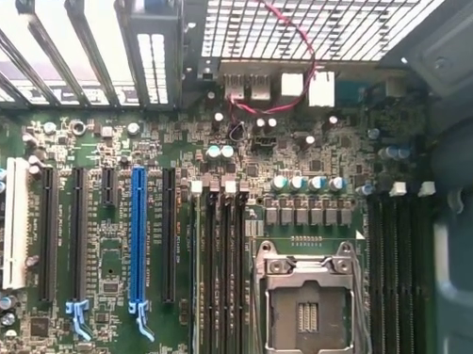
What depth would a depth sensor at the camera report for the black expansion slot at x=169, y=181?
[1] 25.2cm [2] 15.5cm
1
